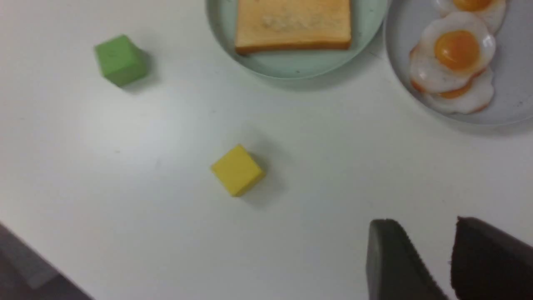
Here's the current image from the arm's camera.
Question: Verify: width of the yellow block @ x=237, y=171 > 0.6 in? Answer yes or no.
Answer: yes

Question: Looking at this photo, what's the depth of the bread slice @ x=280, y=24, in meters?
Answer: 0.385 m

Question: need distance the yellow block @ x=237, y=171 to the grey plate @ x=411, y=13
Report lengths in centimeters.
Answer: 24.3 cm

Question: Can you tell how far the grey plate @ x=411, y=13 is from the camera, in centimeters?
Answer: 39.3 cm

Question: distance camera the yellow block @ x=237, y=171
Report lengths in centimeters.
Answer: 34.6 cm

